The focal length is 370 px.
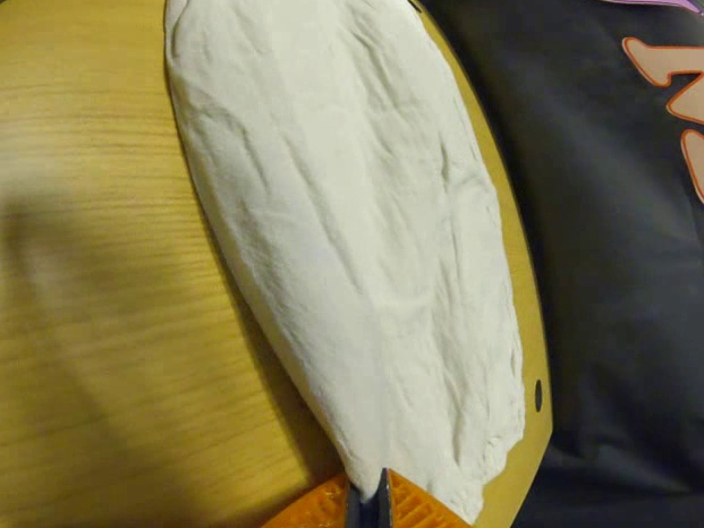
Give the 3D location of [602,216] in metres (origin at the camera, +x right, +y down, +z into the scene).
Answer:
(0.417, -0.110, 0.504)

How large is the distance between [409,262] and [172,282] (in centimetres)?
12.5

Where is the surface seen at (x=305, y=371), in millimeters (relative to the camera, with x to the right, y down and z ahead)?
(-17, 42, 121)

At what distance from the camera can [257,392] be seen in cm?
11.6

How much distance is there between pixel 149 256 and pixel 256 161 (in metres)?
0.052

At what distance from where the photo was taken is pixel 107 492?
0.064 metres

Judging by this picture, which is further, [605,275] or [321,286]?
[605,275]

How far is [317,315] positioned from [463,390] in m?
0.128

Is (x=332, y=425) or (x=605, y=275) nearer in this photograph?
(x=332, y=425)

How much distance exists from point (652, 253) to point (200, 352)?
0.639 meters

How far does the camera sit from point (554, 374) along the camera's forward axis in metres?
0.597

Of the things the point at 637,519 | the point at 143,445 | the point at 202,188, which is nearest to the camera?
the point at 143,445

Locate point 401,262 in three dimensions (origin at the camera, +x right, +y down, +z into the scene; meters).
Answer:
(0.026, -0.001, 0.190)

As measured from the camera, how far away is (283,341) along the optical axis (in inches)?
4.77

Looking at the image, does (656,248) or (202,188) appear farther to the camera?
(656,248)

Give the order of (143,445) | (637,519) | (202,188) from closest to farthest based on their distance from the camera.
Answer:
(143,445) < (202,188) < (637,519)

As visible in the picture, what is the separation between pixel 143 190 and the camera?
0.100m

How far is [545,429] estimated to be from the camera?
0.532 metres

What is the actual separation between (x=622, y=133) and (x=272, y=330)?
0.649m

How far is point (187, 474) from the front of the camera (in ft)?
0.280

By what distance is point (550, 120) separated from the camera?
53.7cm

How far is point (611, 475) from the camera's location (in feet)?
1.601

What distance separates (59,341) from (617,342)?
0.705 metres
